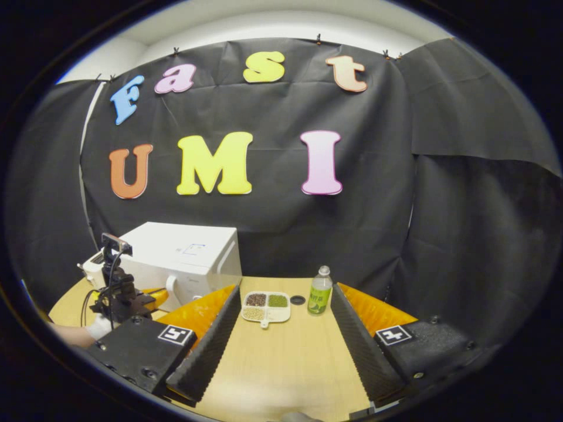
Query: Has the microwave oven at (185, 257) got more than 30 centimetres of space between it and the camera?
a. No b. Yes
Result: b
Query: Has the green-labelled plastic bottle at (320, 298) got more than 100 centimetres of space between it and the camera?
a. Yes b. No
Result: b
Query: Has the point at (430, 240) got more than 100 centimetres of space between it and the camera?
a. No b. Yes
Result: a
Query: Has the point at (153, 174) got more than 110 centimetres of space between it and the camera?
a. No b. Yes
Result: a
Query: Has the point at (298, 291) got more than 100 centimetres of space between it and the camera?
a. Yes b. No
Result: b
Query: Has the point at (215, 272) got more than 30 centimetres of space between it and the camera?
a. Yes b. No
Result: a
